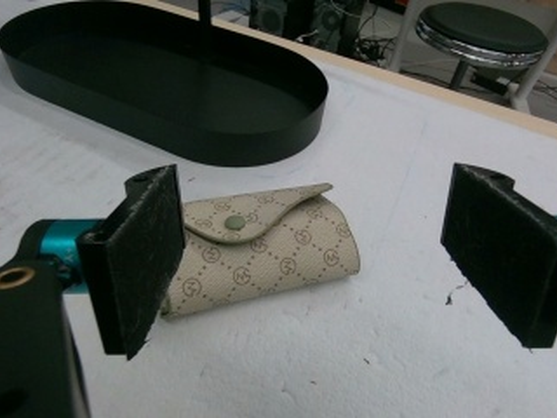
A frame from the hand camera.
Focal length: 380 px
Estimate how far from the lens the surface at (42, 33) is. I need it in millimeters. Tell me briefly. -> The depth of the surface at (42, 33) is 367 millimeters.
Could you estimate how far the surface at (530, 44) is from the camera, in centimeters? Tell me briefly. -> In this image, the depth of the surface at (530, 44) is roughly 85.7 centimeters.
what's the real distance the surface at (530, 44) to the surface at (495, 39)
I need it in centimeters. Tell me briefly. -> The distance separating the surface at (530, 44) and the surface at (495, 39) is roughly 8.1 centimeters.
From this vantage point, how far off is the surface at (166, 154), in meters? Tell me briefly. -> Along the camera's viewing axis, the surface at (166, 154) is 0.276 meters out.
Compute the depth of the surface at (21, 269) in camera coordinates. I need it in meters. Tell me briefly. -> The depth of the surface at (21, 269) is 0.067 meters.
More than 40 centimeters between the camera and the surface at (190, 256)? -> No.
